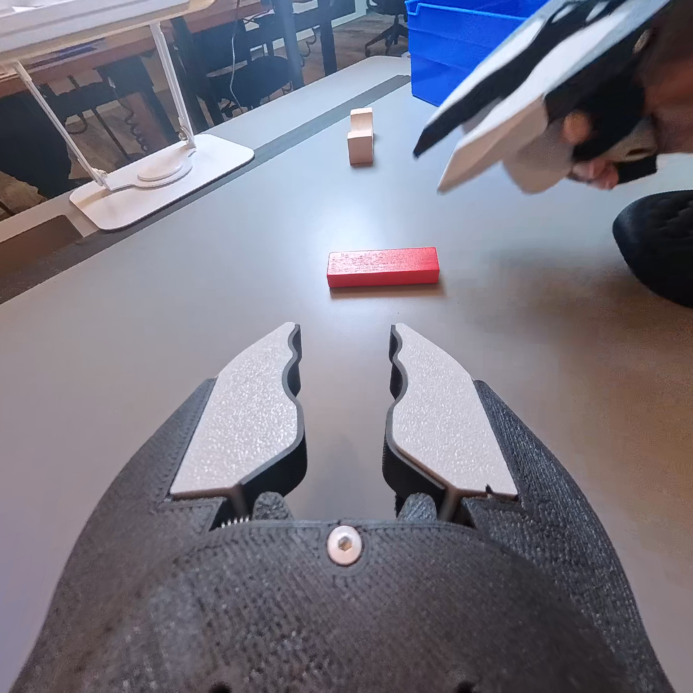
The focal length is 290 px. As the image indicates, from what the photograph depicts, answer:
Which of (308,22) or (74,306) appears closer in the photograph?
(74,306)

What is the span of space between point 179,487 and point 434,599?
53 millimetres

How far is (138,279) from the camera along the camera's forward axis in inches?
11.29

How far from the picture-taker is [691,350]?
18.3 cm

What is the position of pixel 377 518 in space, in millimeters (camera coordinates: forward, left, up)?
(152, -16, -90)

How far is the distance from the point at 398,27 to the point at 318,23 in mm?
2324

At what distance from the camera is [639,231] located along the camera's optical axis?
0.23 meters

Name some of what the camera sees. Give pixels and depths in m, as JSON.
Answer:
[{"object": "flat red block", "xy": [382, 267], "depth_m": 0.237}, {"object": "blue bin", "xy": [453, 48], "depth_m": 0.362}, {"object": "pale wooden arch block", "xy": [361, 135], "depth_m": 0.347}]

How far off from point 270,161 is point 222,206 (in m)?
0.11

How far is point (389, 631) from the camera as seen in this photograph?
0.134ft

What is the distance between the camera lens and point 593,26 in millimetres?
136

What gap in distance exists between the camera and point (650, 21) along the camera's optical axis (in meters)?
0.12

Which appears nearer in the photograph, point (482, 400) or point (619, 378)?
point (482, 400)

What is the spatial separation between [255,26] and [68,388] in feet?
7.92

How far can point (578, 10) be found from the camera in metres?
0.15

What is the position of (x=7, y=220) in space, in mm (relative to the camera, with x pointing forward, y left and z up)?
(389, 454, 168)

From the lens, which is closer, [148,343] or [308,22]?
[148,343]

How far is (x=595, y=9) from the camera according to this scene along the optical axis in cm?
14.0
